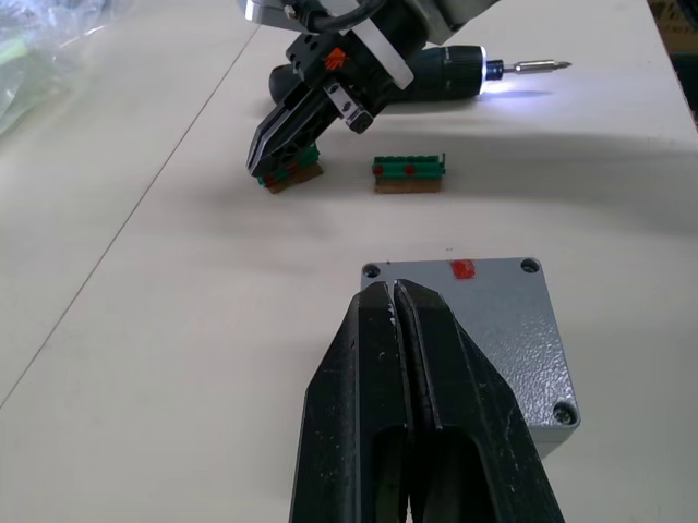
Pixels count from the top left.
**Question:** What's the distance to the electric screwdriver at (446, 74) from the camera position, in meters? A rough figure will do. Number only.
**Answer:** 0.33

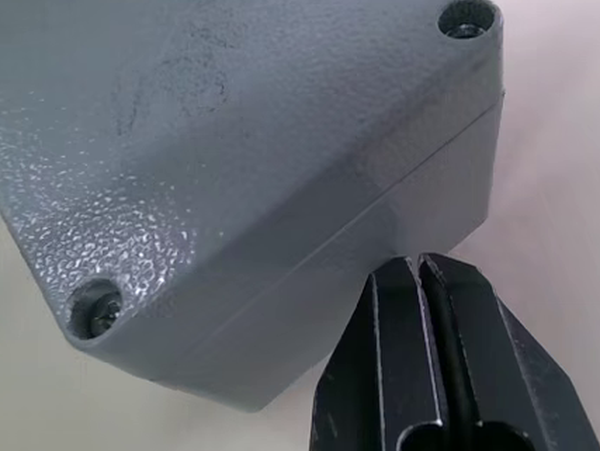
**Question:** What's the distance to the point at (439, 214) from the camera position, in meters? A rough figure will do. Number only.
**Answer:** 0.09

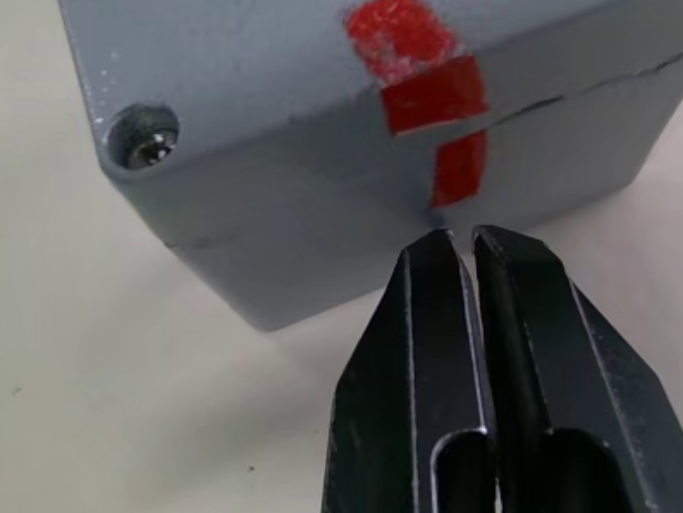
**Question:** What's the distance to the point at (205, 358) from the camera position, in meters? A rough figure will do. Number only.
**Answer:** 0.11

